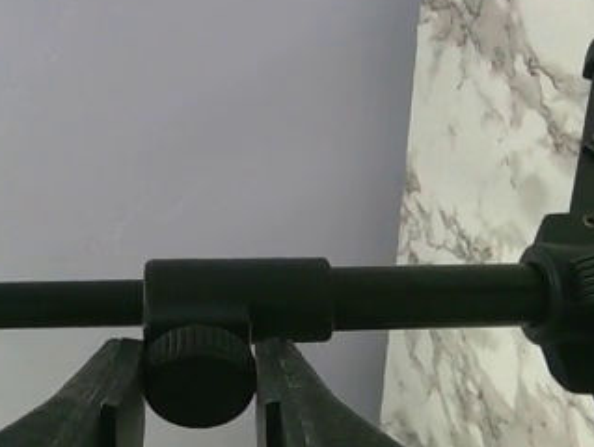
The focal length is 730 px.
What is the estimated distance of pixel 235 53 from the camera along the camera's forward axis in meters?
0.530

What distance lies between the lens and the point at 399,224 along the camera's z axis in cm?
58.6

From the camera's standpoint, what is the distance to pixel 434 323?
161mm

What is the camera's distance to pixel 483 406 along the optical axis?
15.21 inches

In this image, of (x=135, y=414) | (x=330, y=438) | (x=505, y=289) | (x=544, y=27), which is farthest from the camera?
(x=544, y=27)

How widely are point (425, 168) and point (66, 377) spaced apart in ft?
1.124

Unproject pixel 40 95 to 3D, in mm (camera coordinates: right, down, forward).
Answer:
(-187, -93, 522)

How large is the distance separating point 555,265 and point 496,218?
0.218m

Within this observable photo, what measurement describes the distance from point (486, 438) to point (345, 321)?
25.5 centimetres

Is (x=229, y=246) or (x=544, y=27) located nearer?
(x=544, y=27)

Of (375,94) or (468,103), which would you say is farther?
(375,94)

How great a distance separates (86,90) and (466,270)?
42.2cm

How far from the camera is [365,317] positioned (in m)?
0.158

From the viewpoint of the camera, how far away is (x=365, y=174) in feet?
1.863

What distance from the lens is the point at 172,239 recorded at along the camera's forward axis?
1.867ft

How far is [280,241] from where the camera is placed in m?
0.579

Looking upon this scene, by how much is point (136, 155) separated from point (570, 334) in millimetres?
432

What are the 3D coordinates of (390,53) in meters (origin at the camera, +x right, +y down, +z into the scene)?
(0.066, -0.122, 0.541)

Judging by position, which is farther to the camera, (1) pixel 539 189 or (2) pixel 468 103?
(2) pixel 468 103

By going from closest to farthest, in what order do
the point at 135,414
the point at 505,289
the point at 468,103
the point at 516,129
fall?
the point at 135,414
the point at 505,289
the point at 516,129
the point at 468,103

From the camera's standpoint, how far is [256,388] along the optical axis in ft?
0.444

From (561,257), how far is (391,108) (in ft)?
1.327

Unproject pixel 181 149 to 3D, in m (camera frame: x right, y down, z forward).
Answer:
(-0.087, -0.055, 0.547)
